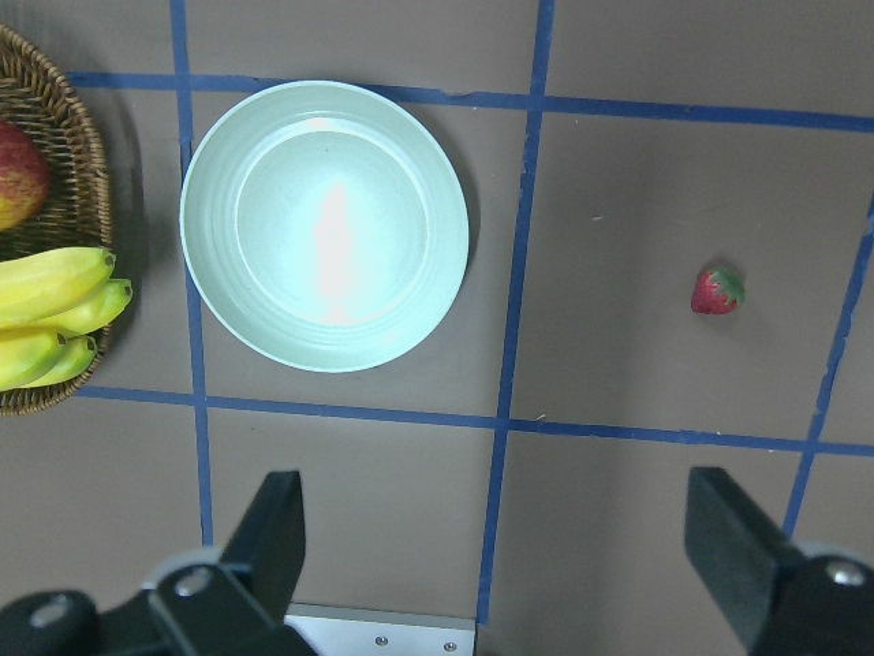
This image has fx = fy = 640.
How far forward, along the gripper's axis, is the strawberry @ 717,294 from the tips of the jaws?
27.5 centimeters

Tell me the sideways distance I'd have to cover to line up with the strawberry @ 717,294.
16.1 centimeters right

